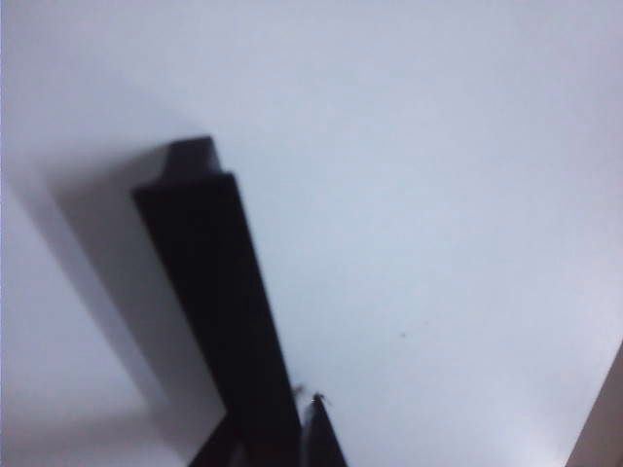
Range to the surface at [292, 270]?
It's 90 mm away.
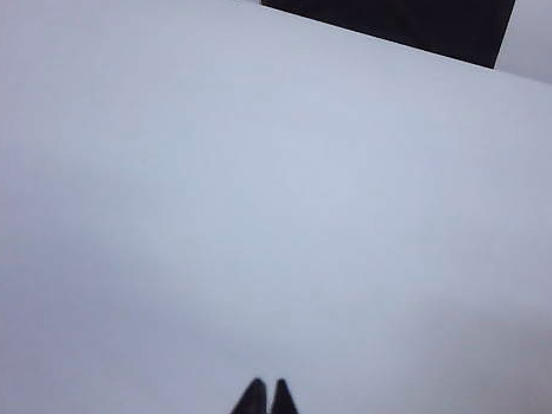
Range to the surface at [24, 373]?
It's 309 mm away.
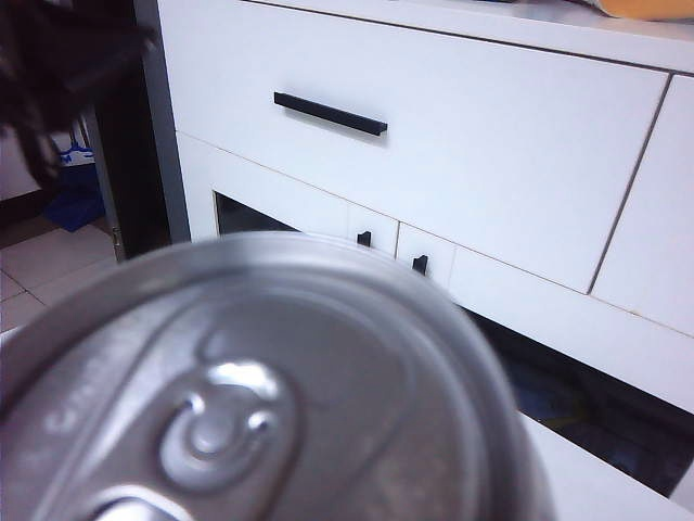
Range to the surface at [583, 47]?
It's 361 mm away.
